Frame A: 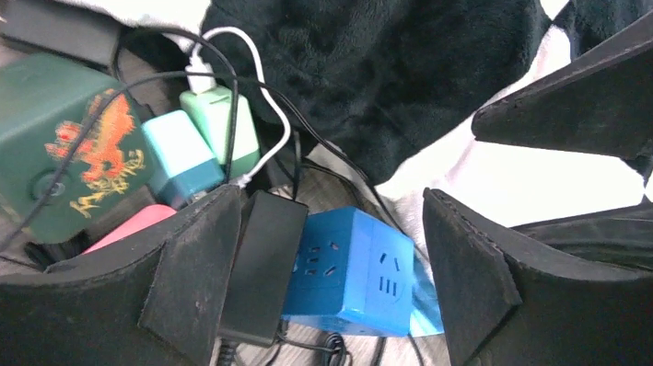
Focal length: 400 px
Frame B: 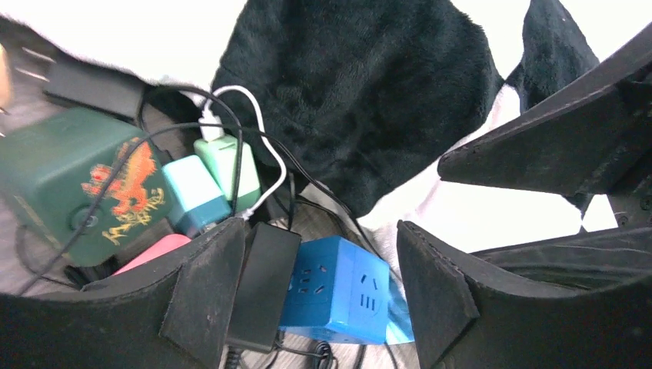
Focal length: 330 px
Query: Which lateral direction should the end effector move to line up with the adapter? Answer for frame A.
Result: left
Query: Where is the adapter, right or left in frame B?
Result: left
